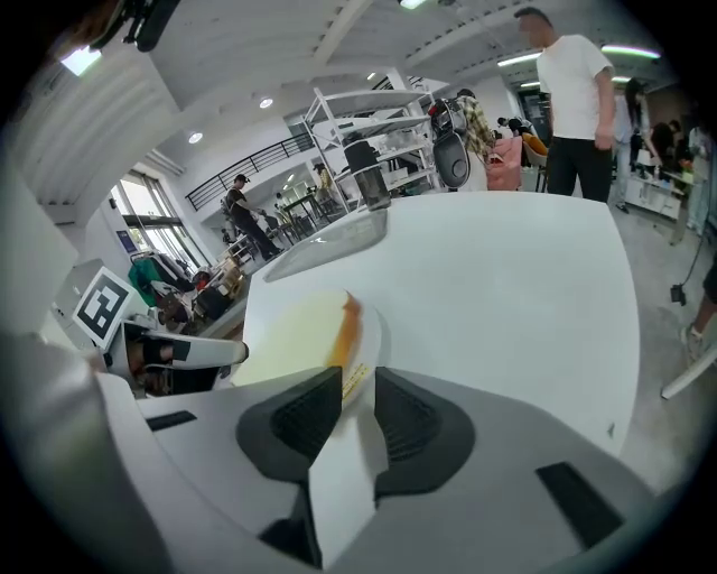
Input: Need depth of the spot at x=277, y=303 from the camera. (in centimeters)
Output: 30.5 centimeters
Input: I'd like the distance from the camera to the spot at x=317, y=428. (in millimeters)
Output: 77 millimeters
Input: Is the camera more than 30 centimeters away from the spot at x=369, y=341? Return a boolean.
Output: False
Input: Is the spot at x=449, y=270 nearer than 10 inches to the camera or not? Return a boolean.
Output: True
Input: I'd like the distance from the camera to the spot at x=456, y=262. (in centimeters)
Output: 18.6 centimeters
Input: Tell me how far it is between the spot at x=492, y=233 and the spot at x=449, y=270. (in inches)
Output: 4.1 inches
